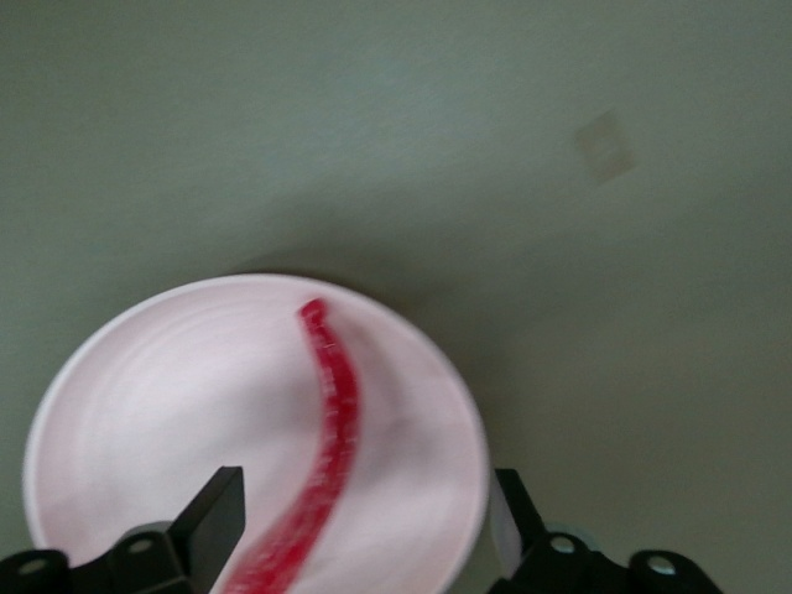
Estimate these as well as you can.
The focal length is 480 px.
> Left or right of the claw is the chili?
left
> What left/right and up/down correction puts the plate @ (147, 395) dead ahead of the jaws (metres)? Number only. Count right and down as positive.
[-0.105, -0.015]
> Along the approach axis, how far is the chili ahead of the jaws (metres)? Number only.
0.065
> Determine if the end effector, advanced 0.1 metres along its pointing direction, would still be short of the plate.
no
